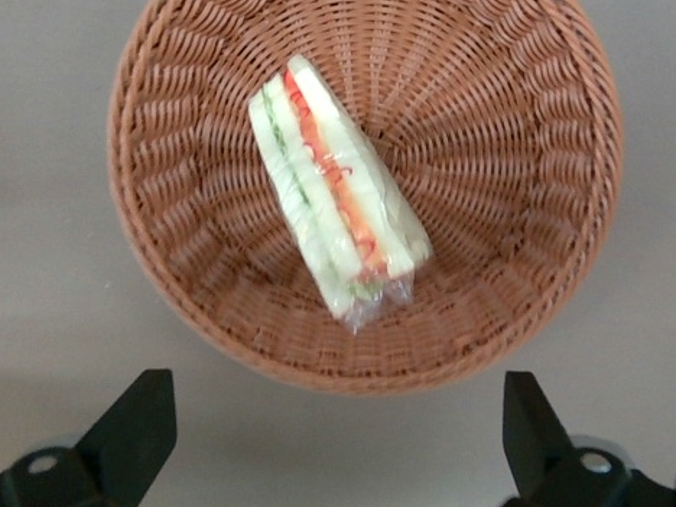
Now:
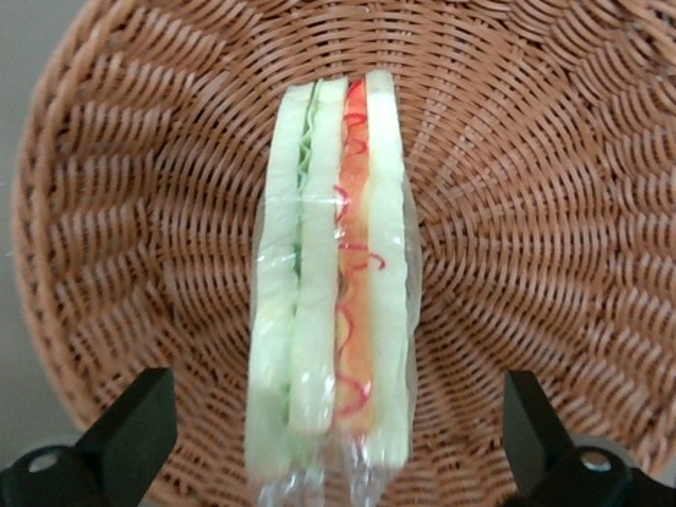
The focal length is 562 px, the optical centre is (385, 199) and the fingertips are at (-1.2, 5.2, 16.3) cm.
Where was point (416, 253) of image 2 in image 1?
[371, 155]
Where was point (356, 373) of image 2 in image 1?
[363, 236]
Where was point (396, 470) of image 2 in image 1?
[410, 273]
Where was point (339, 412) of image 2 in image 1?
[363, 260]
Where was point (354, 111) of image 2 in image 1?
[293, 92]
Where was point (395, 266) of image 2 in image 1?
[358, 168]
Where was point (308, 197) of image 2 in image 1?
[291, 158]
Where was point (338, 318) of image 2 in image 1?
[342, 214]
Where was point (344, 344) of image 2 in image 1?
[351, 225]
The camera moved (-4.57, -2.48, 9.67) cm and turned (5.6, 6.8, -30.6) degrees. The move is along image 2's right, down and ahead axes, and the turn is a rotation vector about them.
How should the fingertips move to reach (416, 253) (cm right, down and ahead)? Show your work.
Match in image 1: (371, 155)
Lens distortion: small
Corrected for the turn = (371, 155) rotated by (-5.6, -6.8, 30.6) degrees = (317, 189)
Shift in x = 317 - 416 = -99 px
Pixels from centre = 317 - 385 = -68 px
Depth = (focal length * move right - pixels from centre * move ahead) / shift = (562 * (-4.57) - (-68) * 9.67) / (-99) = (-2568.34 - (-657.56)) / (-99) = -1910.78 / (-99) = 19.3 cm
Right of the camera = (x - centre x) * depth / focal length = (416 - 385) * 19.3 / 562 = 1.1 cm
Down from the camera = (y - centre y) * depth / focal length = (253 - 199) * 19.3 / 562 = 1.9 cm
Offset = (right, down, depth) - fingertips = (1.1, 1.9, 19.3) - (-1.2, 5.2, 16.3) = (2.3, -3.3, 3.0) cm
If I closed now, would that point be between the fingertips? no
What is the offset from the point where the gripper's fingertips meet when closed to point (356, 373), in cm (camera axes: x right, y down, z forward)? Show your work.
Match in image 1: (363, 236)
Lens distortion: small
Corrected for the turn = (363, 236) rotated by (-5.6, -6.8, 30.6) degrees = (267, 255)
Shift in y = 255 - 373 = -118 px
Pixels from centre = 255 - 199 = 56 px
Depth = (focal length * move down - pixels from centre * move ahead) / shift = (562 * (-2.48) - 56 * 9.67) / (-118) = (-1393.76 - 541.52) / (-118) = -1935.28 / (-118) = 16.4 cm
Right of the camera = (x - centre x) * depth / focal length = (356 - 385) * 16.4 / 562 = -0.8 cm
Down from the camera = (y - centre y) * depth / focal length = (373 - 199) * 16.4 / 562 = 5.1 cm
Offset = (right, down, depth) - fingertips = (-0.8, 5.1, 16.4) - (-1.2, 5.2, 16.3) = (0.4, -0.1, 0.1) cm
If I closed now, would that point be between the fingertips? yes
